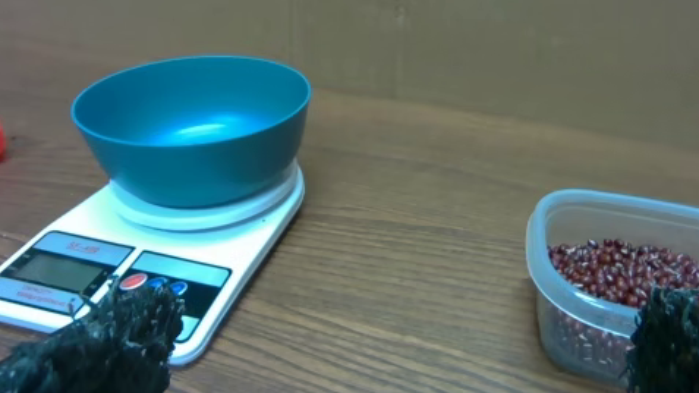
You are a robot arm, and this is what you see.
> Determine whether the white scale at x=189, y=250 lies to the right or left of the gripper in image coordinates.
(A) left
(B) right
A
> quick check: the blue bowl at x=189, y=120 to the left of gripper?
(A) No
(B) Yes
B
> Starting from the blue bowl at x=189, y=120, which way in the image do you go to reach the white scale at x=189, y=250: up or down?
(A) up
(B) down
B
